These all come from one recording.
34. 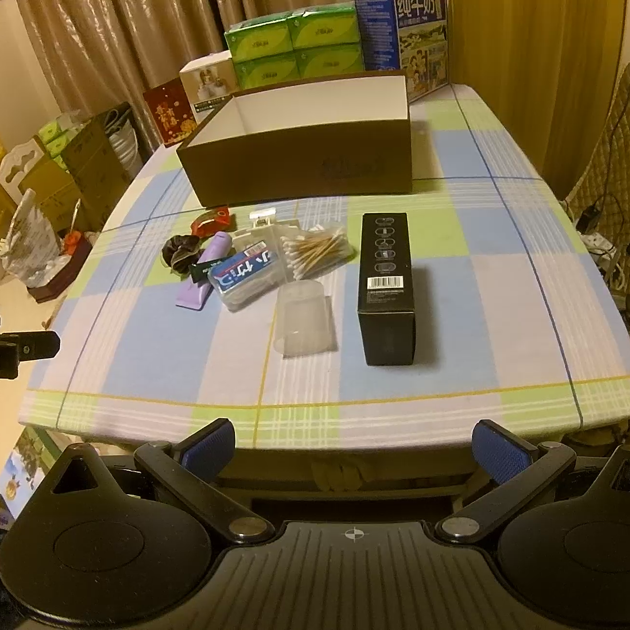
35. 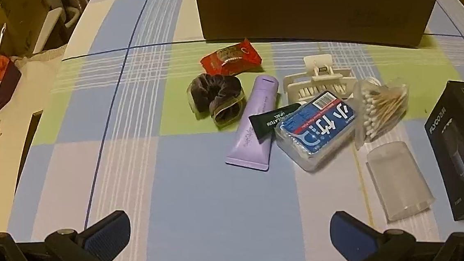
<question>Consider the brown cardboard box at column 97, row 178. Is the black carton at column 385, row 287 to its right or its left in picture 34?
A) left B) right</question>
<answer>B</answer>
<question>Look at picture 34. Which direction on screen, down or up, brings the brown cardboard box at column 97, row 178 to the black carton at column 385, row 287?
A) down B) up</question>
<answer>A</answer>
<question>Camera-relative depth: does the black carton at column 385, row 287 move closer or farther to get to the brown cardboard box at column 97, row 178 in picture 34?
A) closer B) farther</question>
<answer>B</answer>
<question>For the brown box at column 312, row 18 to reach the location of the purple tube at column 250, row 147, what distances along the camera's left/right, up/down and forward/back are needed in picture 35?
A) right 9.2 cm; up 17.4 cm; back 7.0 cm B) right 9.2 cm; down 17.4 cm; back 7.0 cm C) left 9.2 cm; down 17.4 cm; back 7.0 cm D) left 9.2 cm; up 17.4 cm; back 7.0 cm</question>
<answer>C</answer>
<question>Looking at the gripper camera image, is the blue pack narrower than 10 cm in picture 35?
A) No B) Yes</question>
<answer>B</answer>
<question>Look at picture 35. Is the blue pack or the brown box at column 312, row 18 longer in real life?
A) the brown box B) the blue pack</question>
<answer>A</answer>
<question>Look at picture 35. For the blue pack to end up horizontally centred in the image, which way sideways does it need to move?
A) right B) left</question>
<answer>B</answer>
